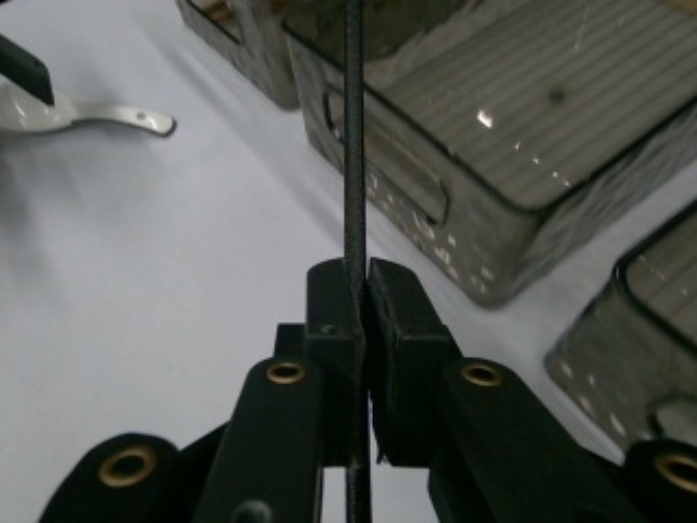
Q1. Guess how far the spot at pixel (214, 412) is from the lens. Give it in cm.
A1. I'd estimate 20.5 cm.

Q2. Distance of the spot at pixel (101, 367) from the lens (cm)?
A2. Close to 22.1 cm.

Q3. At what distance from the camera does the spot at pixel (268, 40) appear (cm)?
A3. 25.5 cm or so.

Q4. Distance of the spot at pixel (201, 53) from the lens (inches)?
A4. Depth: 13.5 in.

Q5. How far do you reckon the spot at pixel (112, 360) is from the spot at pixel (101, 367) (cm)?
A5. Roughly 0.6 cm in a straight line.

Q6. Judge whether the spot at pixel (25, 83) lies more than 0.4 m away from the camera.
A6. no

